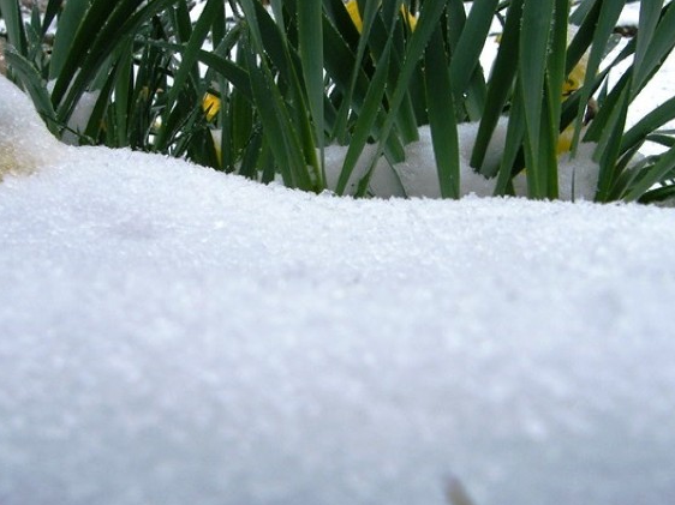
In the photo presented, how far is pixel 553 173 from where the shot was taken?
505 millimetres

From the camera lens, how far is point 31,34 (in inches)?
39.5

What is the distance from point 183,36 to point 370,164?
428 millimetres

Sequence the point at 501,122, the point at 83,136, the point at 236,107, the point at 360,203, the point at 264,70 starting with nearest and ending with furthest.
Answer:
1. the point at 360,203
2. the point at 264,70
3. the point at 83,136
4. the point at 501,122
5. the point at 236,107

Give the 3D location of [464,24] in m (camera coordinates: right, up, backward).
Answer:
(0.12, 0.21, -0.64)

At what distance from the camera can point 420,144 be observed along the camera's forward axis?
632mm

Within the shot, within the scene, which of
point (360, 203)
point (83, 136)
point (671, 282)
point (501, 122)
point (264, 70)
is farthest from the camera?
point (501, 122)

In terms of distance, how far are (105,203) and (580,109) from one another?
14.6 inches

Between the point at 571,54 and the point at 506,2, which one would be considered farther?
the point at 506,2

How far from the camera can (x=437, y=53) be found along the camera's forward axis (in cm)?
52

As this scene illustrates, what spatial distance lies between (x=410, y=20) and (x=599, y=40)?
0.85 feet

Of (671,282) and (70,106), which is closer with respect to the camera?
(671,282)

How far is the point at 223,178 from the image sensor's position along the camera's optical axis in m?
0.47

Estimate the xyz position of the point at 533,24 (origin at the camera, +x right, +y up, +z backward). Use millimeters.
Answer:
(123, 143, -441)

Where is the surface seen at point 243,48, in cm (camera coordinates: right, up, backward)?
(-11, 23, -79)

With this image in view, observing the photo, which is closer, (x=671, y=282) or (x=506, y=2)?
(x=671, y=282)

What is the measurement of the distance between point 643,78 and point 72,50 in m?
0.45

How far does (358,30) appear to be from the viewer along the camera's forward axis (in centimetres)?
68

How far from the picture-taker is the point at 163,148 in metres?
0.83

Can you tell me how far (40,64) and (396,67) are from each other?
0.53 metres

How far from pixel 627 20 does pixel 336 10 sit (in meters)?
5.93

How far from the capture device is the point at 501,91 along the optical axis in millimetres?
538

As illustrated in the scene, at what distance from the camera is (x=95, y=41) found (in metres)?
0.57
